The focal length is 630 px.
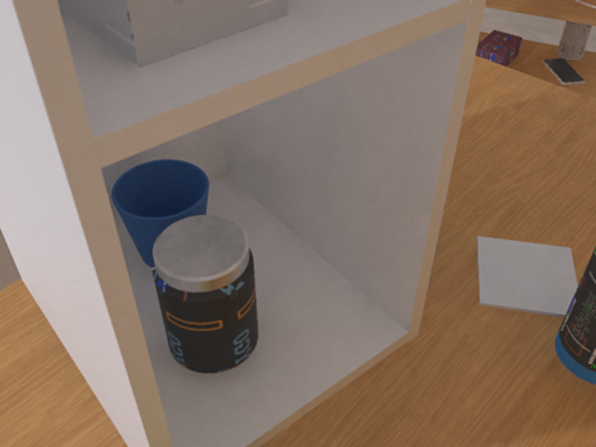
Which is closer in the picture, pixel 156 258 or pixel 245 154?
pixel 156 258

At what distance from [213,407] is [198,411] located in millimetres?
12

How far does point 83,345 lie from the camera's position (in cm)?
44.0

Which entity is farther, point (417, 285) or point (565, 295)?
point (565, 295)

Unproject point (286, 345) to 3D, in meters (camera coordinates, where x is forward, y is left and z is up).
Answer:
(0.538, 0.010, -0.103)

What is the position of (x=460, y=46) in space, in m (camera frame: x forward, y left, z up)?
(0.371, -0.095, 0.104)

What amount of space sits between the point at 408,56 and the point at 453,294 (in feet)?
0.887

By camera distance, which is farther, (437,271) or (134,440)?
(437,271)

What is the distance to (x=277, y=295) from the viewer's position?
58.0 centimetres

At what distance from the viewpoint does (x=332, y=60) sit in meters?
0.308

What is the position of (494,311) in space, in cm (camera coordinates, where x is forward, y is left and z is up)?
(58.4, -18.2, -8.1)

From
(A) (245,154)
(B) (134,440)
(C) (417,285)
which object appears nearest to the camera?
(B) (134,440)

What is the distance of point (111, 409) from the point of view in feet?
1.537

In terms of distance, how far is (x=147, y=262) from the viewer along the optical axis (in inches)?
23.68

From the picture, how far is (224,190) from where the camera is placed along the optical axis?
2.275 ft

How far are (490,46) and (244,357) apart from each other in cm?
172.2

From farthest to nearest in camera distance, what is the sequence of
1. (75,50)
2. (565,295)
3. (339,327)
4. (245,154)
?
(245,154)
(565,295)
(339,327)
(75,50)

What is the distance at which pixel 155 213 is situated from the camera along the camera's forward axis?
0.629 metres

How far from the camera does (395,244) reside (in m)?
0.509

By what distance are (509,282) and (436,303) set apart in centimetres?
7.7

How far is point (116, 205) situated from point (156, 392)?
238 millimetres

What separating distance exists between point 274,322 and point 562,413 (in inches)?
9.69

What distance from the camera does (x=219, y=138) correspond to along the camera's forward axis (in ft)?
2.213
